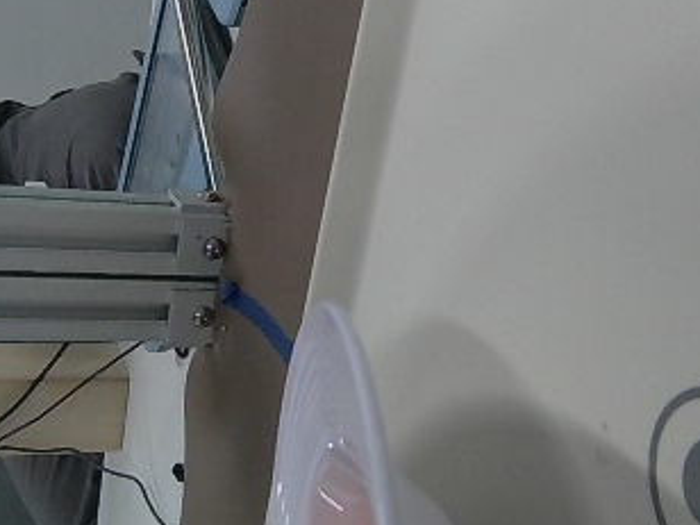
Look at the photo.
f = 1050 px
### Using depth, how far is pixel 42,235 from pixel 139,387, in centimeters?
69.8 cm

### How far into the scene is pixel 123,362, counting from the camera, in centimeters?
115.2 cm

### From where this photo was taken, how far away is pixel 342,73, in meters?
0.362 m

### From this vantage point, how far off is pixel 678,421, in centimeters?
20.4 cm

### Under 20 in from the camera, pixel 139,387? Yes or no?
no

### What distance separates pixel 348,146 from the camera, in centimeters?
32.9 cm

